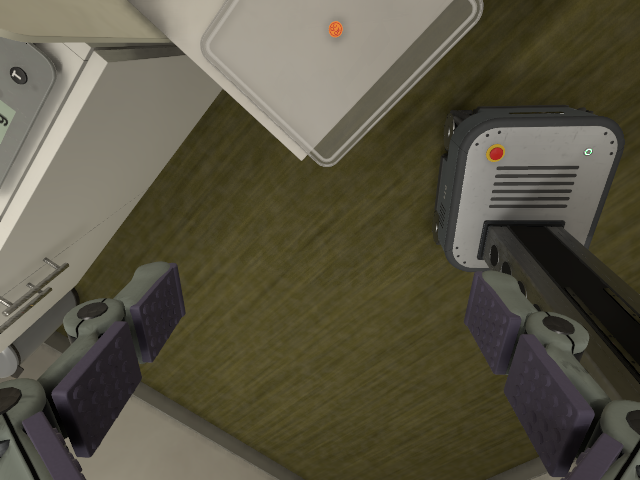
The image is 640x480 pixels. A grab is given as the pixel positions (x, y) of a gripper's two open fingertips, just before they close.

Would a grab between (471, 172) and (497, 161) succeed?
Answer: No

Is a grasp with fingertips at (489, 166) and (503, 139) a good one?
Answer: Yes

